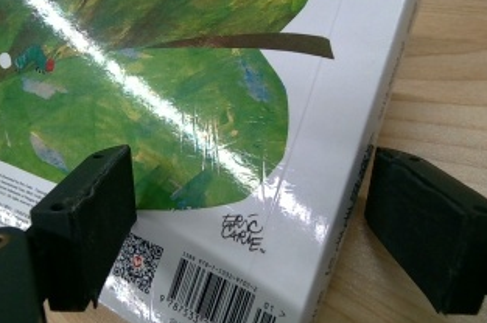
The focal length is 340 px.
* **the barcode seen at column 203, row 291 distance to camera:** 8.2 centimetres.
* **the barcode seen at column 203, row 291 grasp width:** 1.1 centimetres.
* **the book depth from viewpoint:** 9.1 centimetres.
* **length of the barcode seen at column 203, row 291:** 2.0 centimetres.
